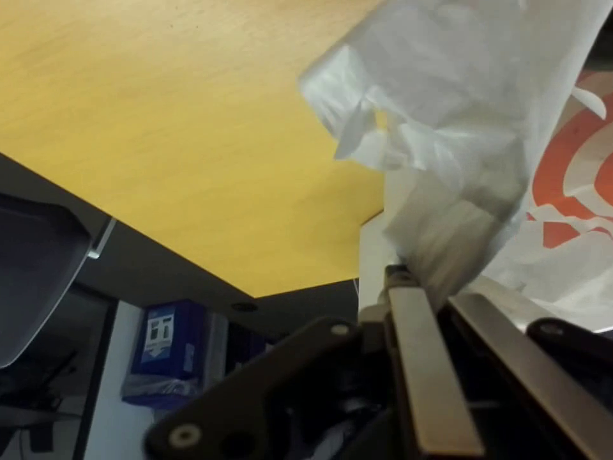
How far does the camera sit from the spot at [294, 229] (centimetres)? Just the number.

73.9

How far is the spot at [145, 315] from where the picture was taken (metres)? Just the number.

3.895

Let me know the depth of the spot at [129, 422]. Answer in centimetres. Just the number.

358.1

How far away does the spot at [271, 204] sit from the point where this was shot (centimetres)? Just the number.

67.5

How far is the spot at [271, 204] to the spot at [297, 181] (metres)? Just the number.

0.070

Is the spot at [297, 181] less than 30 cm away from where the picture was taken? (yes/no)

No.

